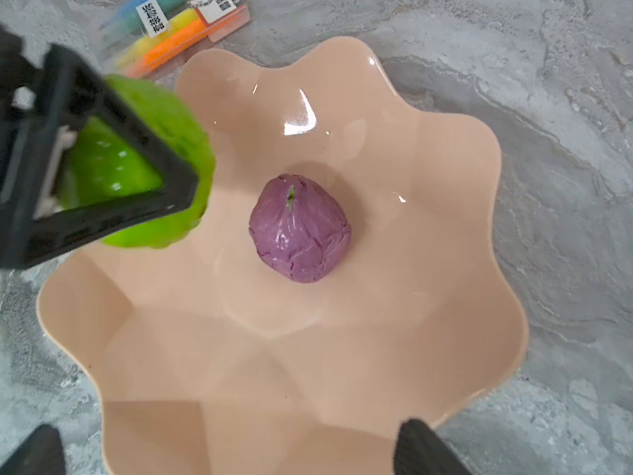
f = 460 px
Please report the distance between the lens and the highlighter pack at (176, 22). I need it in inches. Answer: 14.9
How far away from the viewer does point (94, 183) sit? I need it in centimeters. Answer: 16.5
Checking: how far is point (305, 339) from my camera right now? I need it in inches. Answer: 11.1
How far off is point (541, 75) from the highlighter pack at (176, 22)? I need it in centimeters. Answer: 28.5
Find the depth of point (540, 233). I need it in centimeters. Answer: 30.2
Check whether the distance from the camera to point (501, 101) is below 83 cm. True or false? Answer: True.
